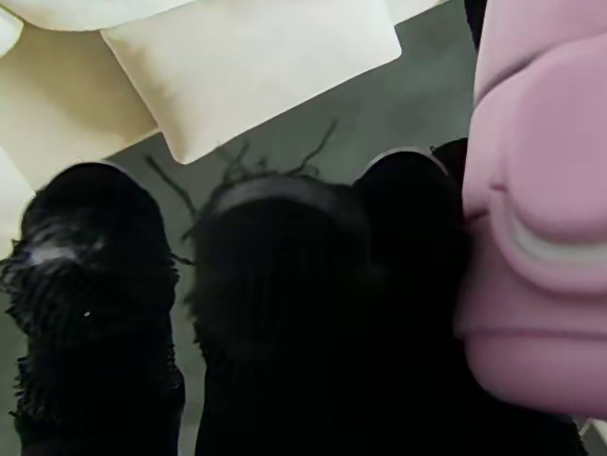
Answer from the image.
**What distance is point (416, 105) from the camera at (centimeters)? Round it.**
71 cm

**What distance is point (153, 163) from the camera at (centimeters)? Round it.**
58 cm

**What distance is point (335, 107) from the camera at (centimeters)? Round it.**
67 cm

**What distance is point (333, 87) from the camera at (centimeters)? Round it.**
67 cm

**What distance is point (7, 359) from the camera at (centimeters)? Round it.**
52 cm

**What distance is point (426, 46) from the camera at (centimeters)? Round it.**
71 cm

